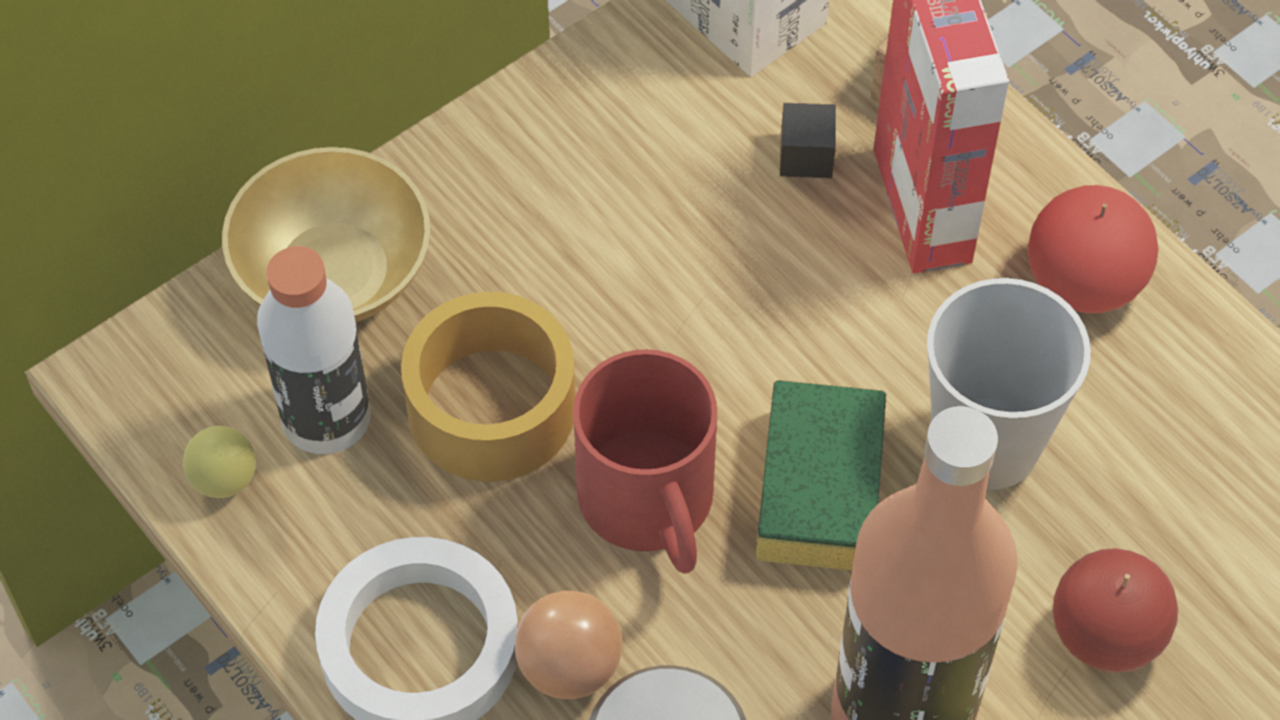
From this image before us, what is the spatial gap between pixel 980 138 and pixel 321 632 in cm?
44.4

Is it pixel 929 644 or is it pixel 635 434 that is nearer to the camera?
pixel 929 644

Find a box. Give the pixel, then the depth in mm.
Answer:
[939,126], 1397 mm

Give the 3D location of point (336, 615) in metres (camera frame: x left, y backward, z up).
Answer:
(0.162, -1.383, -0.136)

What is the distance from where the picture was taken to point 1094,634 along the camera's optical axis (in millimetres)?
1351

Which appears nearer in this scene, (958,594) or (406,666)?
(958,594)

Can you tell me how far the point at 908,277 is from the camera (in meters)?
1.522

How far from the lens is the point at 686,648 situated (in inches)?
55.10

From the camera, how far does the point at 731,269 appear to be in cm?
152.4

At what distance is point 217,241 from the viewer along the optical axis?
206.9cm

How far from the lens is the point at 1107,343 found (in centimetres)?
149.8

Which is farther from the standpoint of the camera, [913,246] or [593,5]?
[593,5]

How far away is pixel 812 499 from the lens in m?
1.407

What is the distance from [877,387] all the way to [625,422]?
0.148 metres

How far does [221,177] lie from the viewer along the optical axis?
201.0 cm

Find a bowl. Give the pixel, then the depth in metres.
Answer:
[333, 220], 1.536 metres

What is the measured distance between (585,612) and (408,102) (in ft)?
2.782

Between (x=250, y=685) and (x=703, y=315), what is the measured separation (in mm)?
947

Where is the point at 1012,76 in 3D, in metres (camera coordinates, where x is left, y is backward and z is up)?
(-0.381, -2.662, 0.290)
